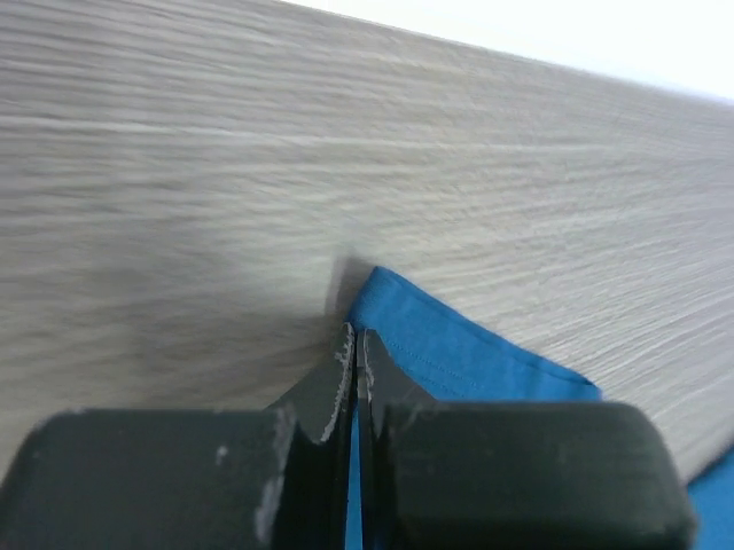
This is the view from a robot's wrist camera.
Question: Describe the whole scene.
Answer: Two dark gripper fingers come in from the bottom of the view and meet near the edge of some blue fabric. The fabric lies on a grey-brown surface with a wood-grain pattern, and more blue shows at the lower right. A bright white area fills the top right corner.

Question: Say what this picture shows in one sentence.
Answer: A dark two-fingered gripper is over blue fabric lying on a greyish wood-grain surface.

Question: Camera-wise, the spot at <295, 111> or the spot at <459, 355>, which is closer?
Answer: spot at <295, 111>

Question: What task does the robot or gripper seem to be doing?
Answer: Handling or folding fabric

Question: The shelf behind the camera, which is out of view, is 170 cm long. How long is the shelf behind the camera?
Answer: The shelf behind the camera is 170 cm long.

